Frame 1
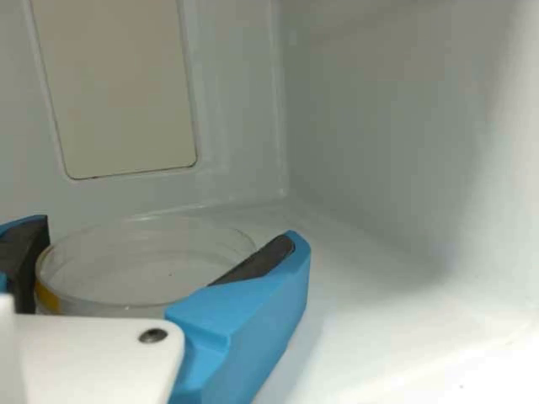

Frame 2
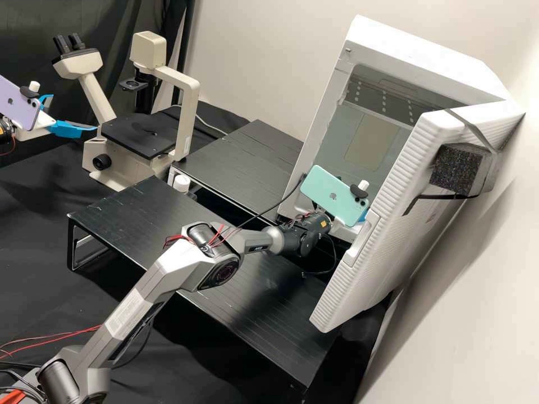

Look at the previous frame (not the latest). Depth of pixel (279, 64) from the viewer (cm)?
~28.9 cm
